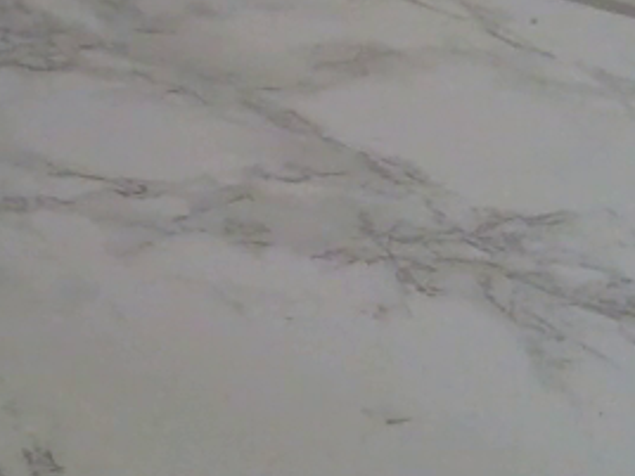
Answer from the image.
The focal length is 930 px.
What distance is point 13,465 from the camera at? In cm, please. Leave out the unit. 21
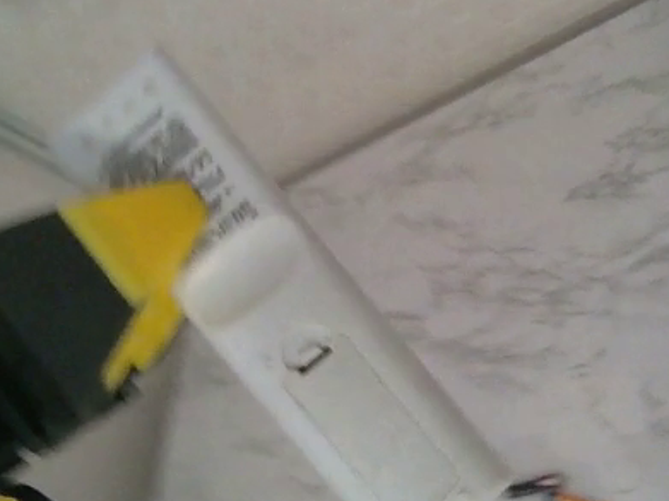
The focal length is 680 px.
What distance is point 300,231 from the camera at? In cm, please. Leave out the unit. 21
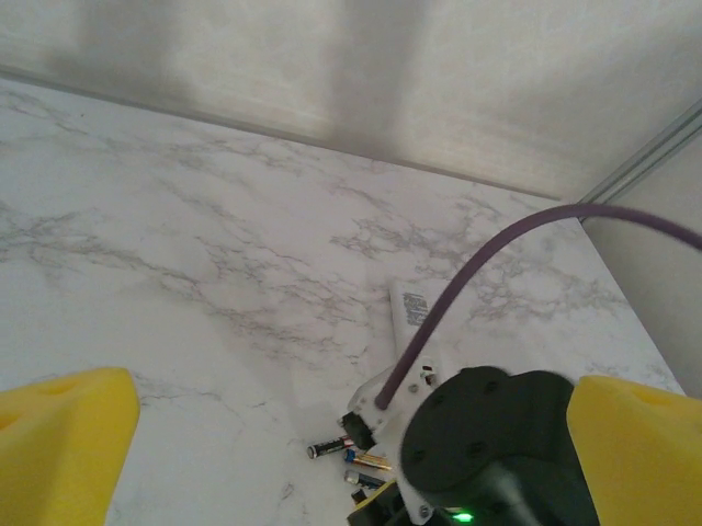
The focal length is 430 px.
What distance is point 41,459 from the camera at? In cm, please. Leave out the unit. 7
